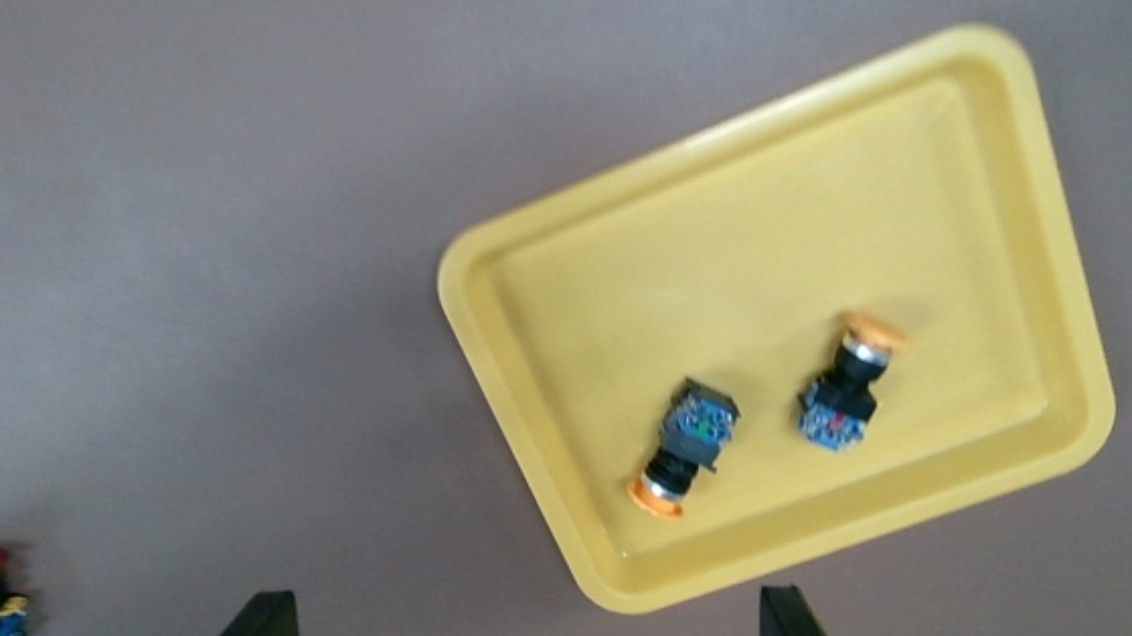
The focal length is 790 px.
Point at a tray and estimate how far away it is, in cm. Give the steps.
Pixel: (598, 337)
Edges: (514, 455), (1070, 224)
Apparent size = √((1070 - 514)² + (455 - 224)²) = 602 px
True size ≈ 33.1 cm
Depth = focal length · true size / apparent size = 790 · 33.1 / 602 = 43.4 cm
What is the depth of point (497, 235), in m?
0.429
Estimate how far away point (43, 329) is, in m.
0.488
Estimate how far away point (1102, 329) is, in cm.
45.5
